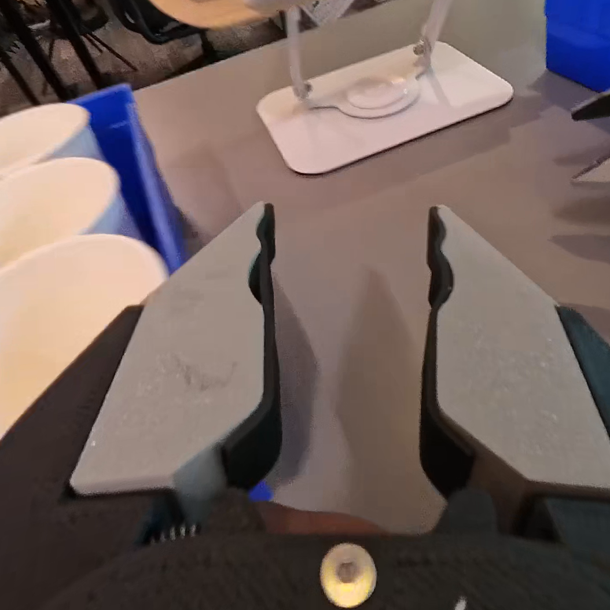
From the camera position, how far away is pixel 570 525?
5.8 cm

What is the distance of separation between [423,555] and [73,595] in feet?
0.120

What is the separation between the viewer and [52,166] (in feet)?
0.875

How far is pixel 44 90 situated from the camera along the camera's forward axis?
8.623ft

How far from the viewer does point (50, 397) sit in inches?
3.17

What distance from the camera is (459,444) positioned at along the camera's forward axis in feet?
0.227

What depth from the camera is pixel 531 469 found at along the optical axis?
64 mm

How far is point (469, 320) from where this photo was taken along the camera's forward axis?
8.7 cm

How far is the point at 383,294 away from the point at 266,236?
18.9cm

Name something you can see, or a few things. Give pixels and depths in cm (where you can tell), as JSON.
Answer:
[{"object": "blue bin", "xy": [125, 151]}, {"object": "white stand", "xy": [383, 103], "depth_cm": 42.1}]

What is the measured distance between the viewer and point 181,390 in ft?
0.261

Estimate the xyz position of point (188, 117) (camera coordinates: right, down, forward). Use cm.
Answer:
(-12.5, -20.8, 50.6)

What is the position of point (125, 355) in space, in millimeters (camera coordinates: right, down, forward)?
(-30, 8, 86)
